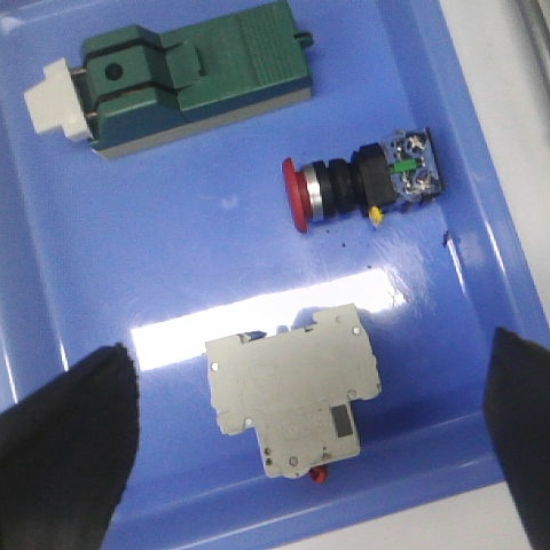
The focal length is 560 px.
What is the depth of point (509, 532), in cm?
27.8
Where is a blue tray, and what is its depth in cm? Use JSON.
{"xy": [166, 249], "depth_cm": 30.4}
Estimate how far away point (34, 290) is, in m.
0.299
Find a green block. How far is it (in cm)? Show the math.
Location: (151, 88)
Opposite edges: (81, 103), (310, 36)
Span in the image = √((310 - 81)² + (103 - 36)²) = 239 px
Real span ≈ 11.9 cm
Distance from the camera = focal length × real span / span in the image = 560 × 11.9 / 239 = 27.9 cm
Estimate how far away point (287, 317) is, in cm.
29.6
